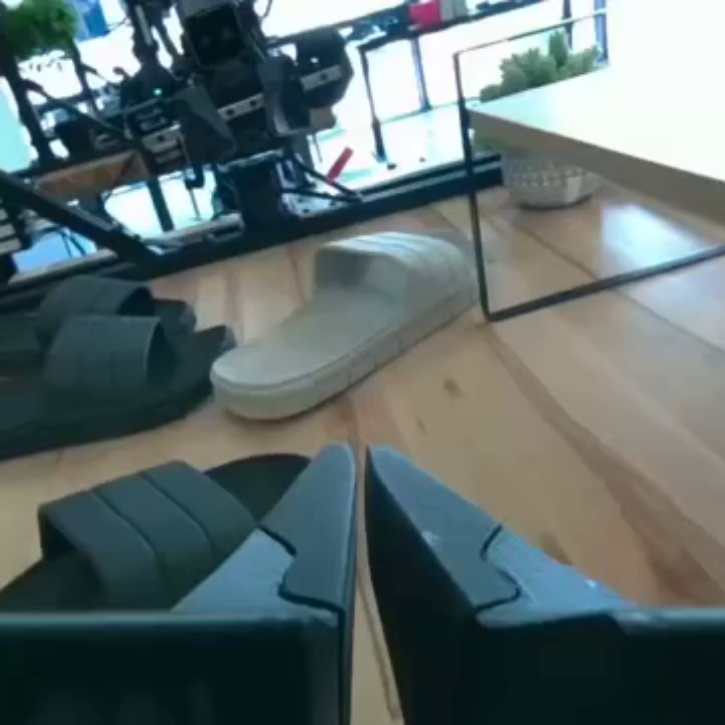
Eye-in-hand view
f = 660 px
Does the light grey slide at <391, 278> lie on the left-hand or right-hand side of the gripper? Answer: right
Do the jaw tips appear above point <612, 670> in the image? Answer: Yes.
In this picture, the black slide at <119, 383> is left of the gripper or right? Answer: left
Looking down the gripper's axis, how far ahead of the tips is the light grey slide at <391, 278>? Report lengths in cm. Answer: 37.3
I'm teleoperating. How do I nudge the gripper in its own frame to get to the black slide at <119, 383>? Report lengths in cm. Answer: left 14.4; down 11.7; forward 32.0
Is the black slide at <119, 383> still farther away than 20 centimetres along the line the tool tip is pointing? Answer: Yes.
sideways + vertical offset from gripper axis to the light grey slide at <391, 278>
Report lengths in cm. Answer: right 4.6; down 5.6
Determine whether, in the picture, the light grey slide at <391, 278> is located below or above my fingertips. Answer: Above.
